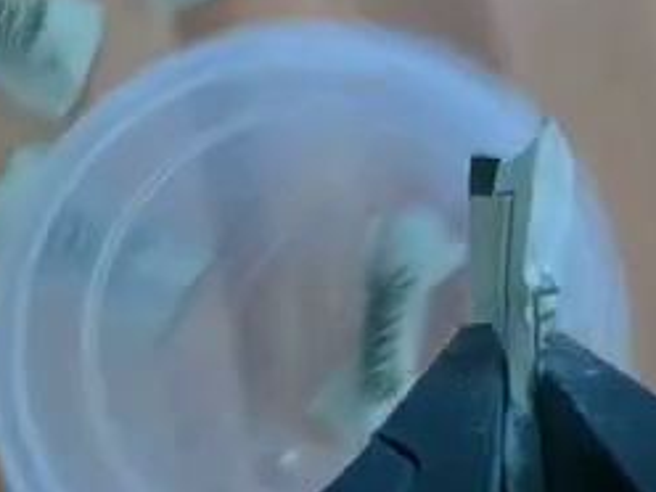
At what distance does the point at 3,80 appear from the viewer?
0.248 metres

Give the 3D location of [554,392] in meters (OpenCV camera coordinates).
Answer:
(0.023, 0.015, 0.087)

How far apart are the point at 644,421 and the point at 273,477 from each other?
163mm

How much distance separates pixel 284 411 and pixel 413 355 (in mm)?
37

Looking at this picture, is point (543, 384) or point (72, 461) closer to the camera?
point (543, 384)

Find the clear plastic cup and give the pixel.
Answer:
[287,276]

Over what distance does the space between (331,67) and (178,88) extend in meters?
0.027

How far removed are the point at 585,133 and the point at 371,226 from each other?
63 millimetres

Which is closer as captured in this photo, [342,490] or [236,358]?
[342,490]

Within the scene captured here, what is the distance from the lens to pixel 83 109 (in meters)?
0.246

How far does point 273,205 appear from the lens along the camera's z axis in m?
0.236

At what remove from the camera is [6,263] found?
153 millimetres

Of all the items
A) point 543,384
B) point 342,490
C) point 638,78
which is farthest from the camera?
point 638,78

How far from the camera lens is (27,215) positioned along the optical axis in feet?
0.506

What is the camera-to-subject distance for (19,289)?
15.3 cm

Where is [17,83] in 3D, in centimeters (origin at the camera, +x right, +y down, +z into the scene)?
(-8.4, -4.5, 24.7)

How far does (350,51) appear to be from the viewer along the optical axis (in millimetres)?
153

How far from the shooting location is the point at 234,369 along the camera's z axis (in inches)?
9.14
